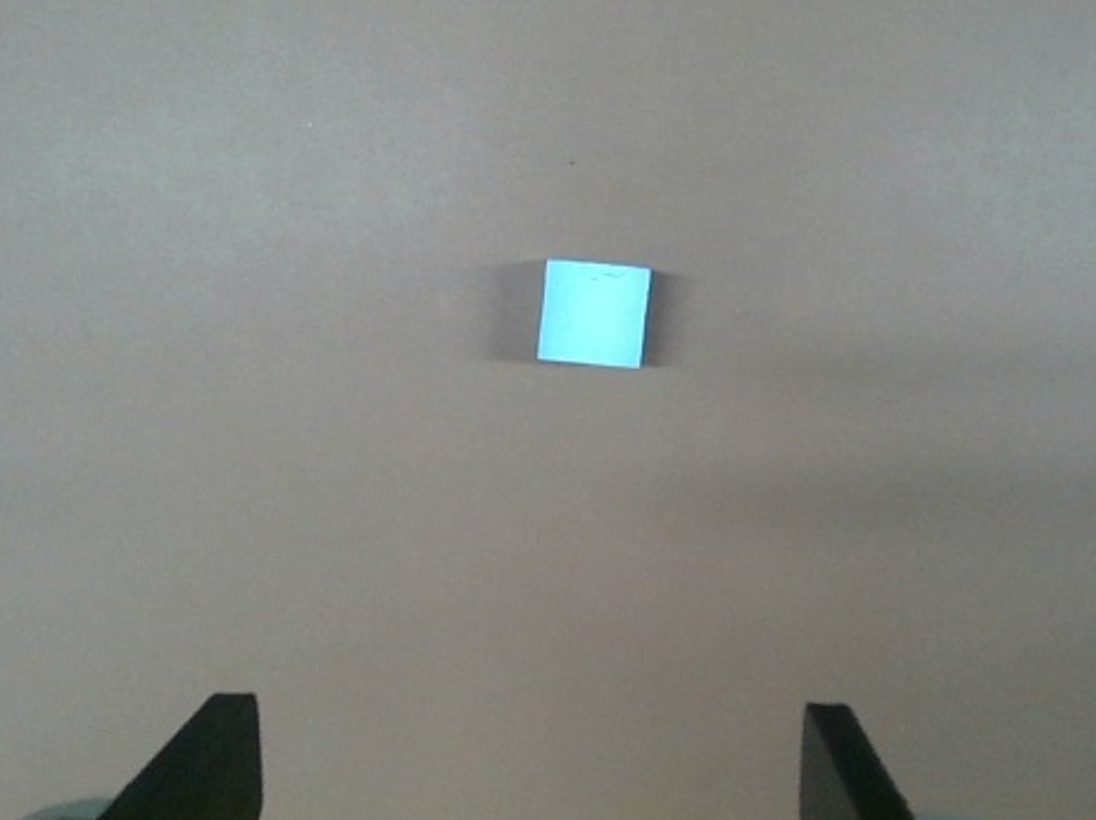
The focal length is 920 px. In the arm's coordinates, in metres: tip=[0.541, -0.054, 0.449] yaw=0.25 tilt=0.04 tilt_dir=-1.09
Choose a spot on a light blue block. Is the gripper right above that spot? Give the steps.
Light blue block: pixel (595, 300)
Going straight down, the gripper lands at: (568, 411)
Error right in the image ≈ 0.019 m
Error up in the image ≈ 0.074 m
Image right, in the arm's axes = (cos(yaw), sin(yaw)) = (cos(0.25), sin(0.25)) = (0.969, 0.247)
Image up, in the arm's axes = (-sin(yaw), cos(yaw)) = (-0.247, 0.969)
Move = error right × image right + error up × image up = 0.019 × (0.969, 0.247) + 0.074 × (-0.247, 0.969) = (0.000, 0.076) m
Target = tip + move = (0.541, -0.054) + (0.000, 0.076) = (0.541, 0.022) m
Length of the move = √(0.000² + 0.076²) = 0.076 m
Lined up (within 0.02 m)? 0.076 ≥ 0.02, so no
